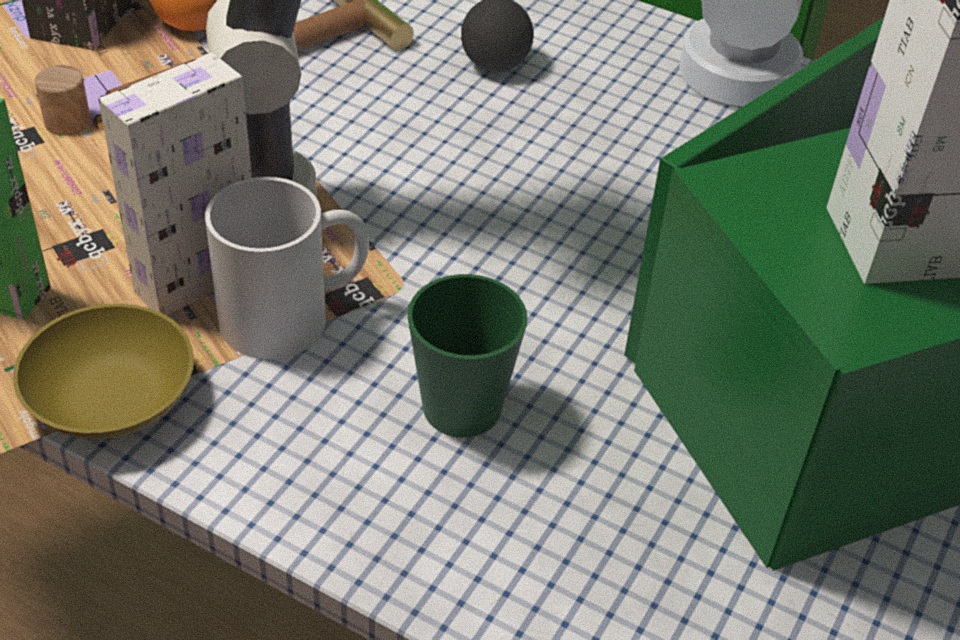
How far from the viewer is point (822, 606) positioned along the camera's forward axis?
0.837 m

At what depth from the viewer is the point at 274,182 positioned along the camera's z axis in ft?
3.090

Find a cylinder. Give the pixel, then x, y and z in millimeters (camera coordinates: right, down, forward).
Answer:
(63, 100), at (-345, -182, 1106)

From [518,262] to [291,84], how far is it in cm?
22.5

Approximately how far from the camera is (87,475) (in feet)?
2.955

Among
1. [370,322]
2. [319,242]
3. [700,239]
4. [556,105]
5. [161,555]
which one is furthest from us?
[161,555]

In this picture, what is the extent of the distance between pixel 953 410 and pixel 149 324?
1.773ft

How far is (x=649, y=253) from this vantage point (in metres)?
0.902

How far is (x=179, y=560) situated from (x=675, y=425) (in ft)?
3.452

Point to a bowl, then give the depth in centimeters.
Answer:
[103, 370], 94.1 centimeters

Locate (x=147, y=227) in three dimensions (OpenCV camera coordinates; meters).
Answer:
(-0.230, -0.064, 0.923)

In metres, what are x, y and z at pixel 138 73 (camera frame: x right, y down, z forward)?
(-0.307, -0.222, 1.200)

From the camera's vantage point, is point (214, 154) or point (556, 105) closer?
point (214, 154)

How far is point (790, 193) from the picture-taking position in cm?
83.0

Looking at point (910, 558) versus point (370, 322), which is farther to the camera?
point (370, 322)

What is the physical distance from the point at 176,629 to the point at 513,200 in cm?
89.9

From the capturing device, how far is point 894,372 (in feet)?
2.439

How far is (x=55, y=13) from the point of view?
120.2cm

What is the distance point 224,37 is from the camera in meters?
0.942
